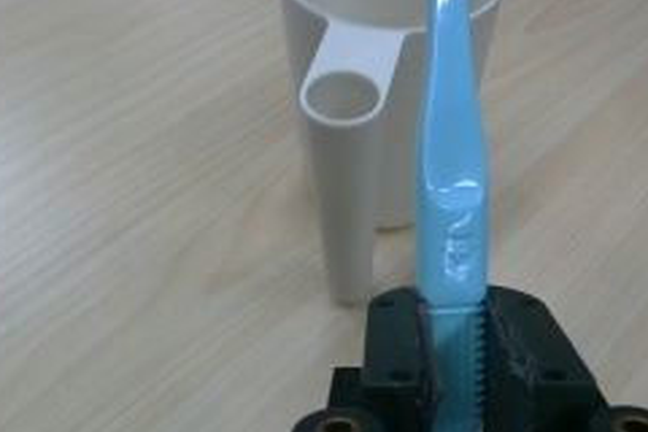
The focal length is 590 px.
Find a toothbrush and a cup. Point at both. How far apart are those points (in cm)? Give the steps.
Toothbrush: pixel (452, 171), depth ≈ 9.3 cm
Cup: pixel (384, 103), depth ≈ 14.9 cm
Difference in the image plane ≈ 3.2 cm
Depth difference = 14.9 - 9.3 = 5.6 cm
Total distance = √(difference in the image plane² + depth difference²) = √(3.2² + 5.6²) = 6.4 cm
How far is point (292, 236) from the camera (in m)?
0.249
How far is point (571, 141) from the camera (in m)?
0.292
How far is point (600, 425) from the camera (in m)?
0.070
